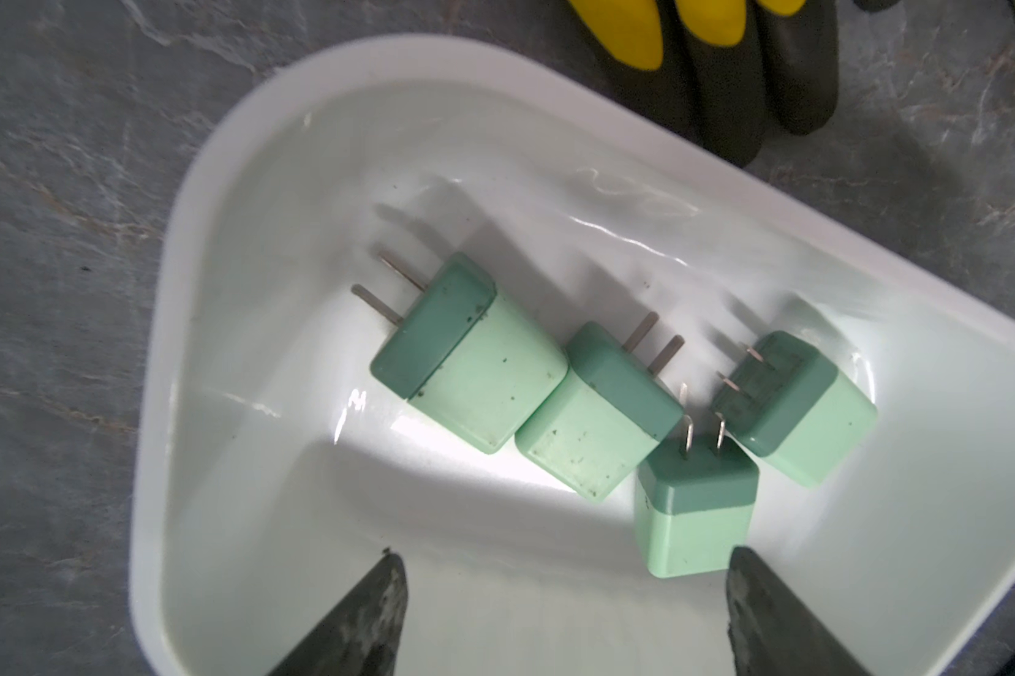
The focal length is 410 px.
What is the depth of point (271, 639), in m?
0.112
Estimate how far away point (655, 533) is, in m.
0.156
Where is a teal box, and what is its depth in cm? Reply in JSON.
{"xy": [797, 414], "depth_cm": 14.5}
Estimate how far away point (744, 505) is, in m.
0.154
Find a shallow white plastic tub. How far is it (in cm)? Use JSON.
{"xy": [540, 588], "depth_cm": 17.5}
